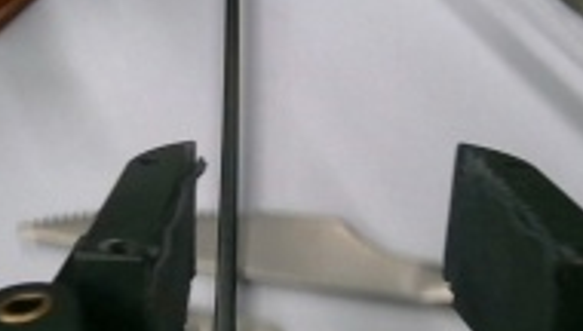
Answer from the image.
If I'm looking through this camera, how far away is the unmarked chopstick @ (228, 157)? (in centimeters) 21
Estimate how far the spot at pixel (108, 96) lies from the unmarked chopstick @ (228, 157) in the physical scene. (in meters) 0.05
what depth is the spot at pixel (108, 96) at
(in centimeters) 23
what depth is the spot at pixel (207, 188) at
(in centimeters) 21
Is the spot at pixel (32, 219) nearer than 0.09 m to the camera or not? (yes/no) no
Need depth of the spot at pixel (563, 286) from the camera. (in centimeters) 7
